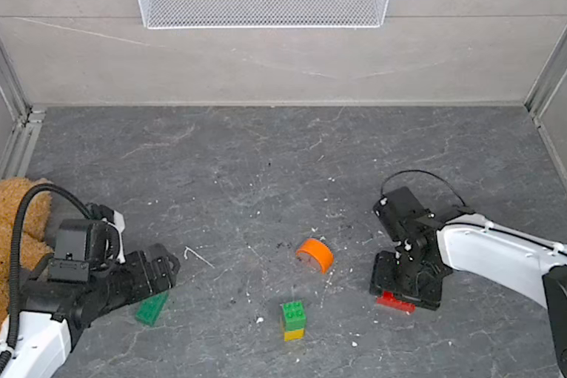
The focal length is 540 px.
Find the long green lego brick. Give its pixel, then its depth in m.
(149, 310), 0.907 m
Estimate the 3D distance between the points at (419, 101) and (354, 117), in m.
0.170
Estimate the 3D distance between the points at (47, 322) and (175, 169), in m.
0.586
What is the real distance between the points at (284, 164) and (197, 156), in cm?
18.6
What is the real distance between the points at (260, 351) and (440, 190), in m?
0.490
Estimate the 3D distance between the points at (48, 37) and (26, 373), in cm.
79.4
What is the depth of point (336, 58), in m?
1.182
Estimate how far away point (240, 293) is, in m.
0.947
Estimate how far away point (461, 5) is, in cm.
107.0
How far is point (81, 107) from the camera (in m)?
1.247
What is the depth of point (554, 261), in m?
0.530
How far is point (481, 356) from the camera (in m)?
0.878
